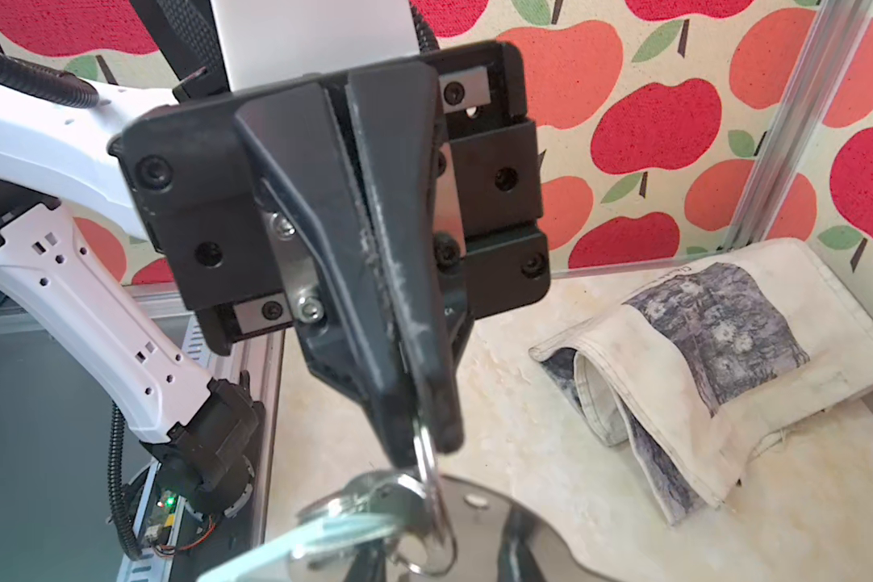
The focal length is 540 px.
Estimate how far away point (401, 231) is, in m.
0.09
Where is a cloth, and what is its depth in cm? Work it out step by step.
Position in the image: (746, 341)
Opposite edges: (604, 442), (834, 276)
Apparent span = sqrt((834 - 604)^2 + (442 - 276)^2) = 284 px
Physical span: about 34.8 cm
Distance from the camera = focal length * physical span / apparent span = 540 * 34.8 / 284 = 66.2 cm
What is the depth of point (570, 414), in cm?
64.7
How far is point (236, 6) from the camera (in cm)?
12.6
